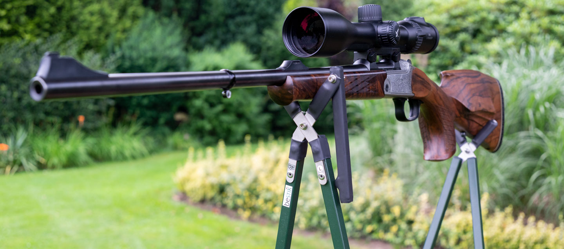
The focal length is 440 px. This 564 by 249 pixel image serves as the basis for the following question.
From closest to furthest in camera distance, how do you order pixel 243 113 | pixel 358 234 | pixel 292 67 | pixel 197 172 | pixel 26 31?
pixel 292 67 → pixel 358 234 → pixel 197 172 → pixel 26 31 → pixel 243 113

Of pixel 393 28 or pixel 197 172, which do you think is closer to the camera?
pixel 393 28

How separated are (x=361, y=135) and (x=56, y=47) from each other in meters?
6.34

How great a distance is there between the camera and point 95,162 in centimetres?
841

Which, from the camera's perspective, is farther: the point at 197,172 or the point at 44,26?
the point at 44,26

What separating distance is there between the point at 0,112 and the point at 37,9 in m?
2.38

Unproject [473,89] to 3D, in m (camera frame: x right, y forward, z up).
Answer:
(1.04, 2.41, 0.19)

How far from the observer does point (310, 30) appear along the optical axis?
1717 mm

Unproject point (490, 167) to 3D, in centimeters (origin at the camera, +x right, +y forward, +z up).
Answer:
(218, 463, -45)

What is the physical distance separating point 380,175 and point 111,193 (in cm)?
375

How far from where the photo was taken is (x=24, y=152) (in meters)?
7.37

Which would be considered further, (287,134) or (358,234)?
(287,134)

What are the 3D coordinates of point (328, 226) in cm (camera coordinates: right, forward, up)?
(50, 480, -110)

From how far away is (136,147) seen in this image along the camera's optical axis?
886 cm

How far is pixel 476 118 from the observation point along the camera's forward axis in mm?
2404

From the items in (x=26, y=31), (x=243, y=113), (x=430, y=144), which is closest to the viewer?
(x=430, y=144)

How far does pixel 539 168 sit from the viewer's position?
186 inches

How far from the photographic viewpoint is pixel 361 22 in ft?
6.13

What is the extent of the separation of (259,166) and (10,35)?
6.00 meters

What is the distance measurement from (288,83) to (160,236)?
3682mm

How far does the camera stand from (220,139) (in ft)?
35.9

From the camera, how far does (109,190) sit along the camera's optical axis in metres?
6.47

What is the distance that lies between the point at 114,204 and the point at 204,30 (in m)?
7.87
